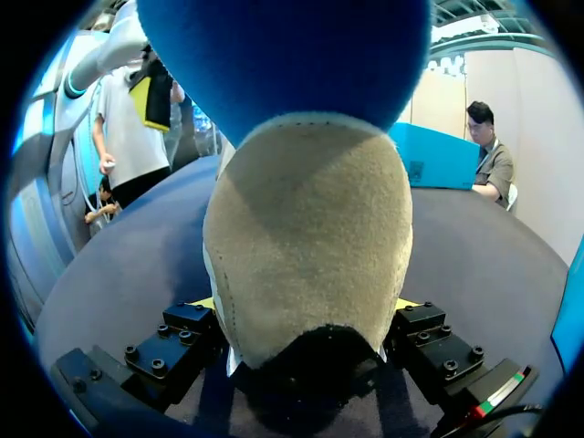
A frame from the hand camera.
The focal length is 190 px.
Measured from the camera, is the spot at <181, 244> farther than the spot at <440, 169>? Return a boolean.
False

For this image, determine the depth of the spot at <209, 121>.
1.723 metres

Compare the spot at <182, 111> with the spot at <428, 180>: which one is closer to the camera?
The spot at <428, 180>

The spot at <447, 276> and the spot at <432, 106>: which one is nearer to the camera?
The spot at <447, 276>

